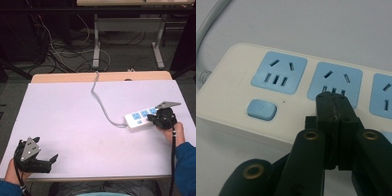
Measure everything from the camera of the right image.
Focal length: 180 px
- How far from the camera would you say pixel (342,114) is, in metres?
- Its depth is about 0.077 m.
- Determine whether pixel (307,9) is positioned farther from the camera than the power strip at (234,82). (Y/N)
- Y
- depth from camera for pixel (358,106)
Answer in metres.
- Maybe 0.112 m.
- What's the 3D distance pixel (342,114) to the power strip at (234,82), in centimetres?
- Somewhere around 8.7 cm.
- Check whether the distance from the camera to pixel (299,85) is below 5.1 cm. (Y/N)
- N
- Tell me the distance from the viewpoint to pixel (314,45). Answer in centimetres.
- It's roughly 18.5 cm from the lens.
